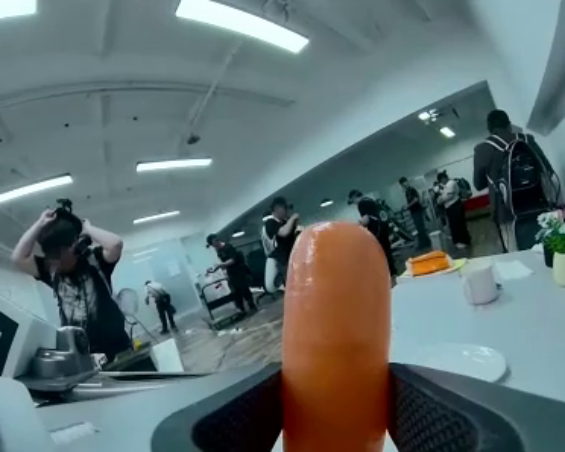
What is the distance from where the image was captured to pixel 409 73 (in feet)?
7.202

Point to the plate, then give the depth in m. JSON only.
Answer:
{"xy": [460, 361], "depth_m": 0.261}

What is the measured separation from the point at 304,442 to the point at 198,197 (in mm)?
6002

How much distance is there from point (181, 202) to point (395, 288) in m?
5.607

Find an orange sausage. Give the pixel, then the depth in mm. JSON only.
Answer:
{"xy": [336, 387], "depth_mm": 71}

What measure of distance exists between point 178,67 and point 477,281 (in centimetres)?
329.4

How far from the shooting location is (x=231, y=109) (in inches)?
136.51

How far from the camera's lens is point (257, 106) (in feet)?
11.712

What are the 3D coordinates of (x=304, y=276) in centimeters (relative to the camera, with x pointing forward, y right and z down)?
(9.3, 0.9, 2.1)

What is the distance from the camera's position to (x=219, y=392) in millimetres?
64

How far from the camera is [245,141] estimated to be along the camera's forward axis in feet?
14.776

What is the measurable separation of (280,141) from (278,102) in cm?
70.9

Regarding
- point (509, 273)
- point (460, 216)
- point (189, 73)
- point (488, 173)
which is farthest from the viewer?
point (460, 216)

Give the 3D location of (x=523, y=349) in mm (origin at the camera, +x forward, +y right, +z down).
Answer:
(207, 371, 195)

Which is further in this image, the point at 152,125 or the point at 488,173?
the point at 152,125

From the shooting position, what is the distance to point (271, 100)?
3379 millimetres

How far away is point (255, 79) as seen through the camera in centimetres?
295.2

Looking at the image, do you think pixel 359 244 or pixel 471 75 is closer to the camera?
pixel 359 244

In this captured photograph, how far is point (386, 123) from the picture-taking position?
2525 mm
